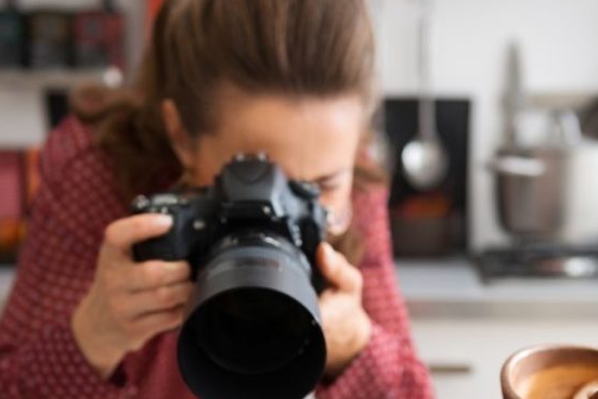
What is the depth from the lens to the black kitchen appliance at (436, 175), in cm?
208.8
